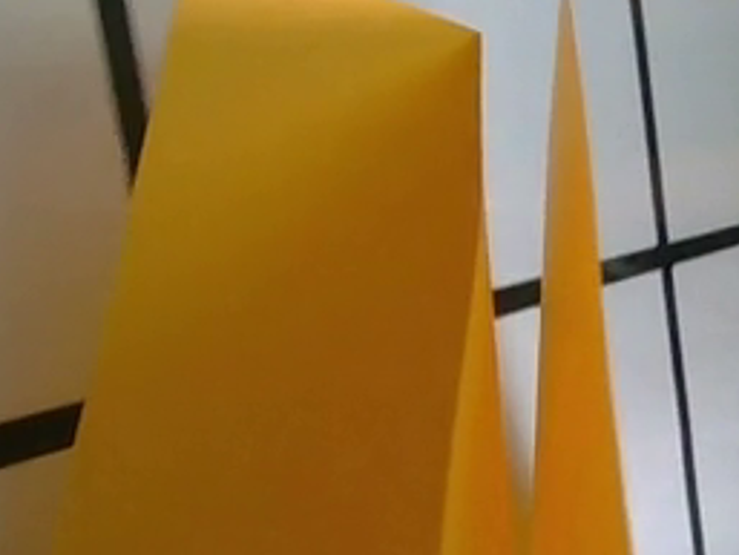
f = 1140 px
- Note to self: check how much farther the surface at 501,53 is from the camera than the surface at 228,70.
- The surface at 501,53 sits 3.8 cm further back.
